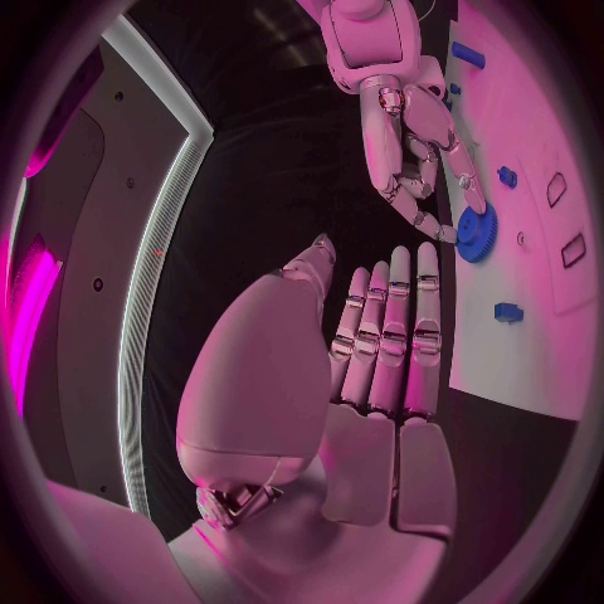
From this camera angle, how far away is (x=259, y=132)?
1053 mm

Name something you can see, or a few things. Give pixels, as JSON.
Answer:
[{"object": "gear", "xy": [476, 232]}]

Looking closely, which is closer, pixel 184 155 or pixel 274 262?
pixel 274 262

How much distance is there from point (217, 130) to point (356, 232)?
168.0cm

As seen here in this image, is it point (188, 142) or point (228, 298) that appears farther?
point (188, 142)

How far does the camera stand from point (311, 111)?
3.222 feet

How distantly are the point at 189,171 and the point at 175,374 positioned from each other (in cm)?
129.6

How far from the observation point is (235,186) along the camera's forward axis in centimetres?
96.3

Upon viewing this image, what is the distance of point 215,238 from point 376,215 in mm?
861

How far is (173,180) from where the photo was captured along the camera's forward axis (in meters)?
1.03

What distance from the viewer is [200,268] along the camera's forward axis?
0.89m

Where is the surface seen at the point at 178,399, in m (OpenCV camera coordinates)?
(-0.697, 0.424, 0.747)

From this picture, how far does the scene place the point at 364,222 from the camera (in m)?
0.68

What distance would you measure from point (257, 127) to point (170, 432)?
1817 mm

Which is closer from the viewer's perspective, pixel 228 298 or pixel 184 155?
pixel 228 298

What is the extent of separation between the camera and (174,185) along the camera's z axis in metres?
1.04

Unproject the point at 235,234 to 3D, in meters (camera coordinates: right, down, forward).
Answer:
(-0.371, -0.300, 0.868)

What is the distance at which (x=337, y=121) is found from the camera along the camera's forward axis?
893 mm
